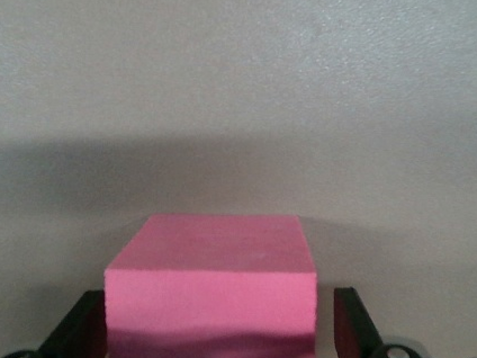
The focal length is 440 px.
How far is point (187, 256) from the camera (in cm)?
12.5
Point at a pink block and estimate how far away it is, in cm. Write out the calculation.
Location: (210, 295)
Edges: (106, 311), (315, 311)
Apparent size = 315 - 106 = 209 px
True size: about 5.5 cm
Depth = focal length * true size / apparent size = 440 * 5.5 / 209 = 11.6 cm
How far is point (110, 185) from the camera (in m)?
0.174
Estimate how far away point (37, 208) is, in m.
0.175
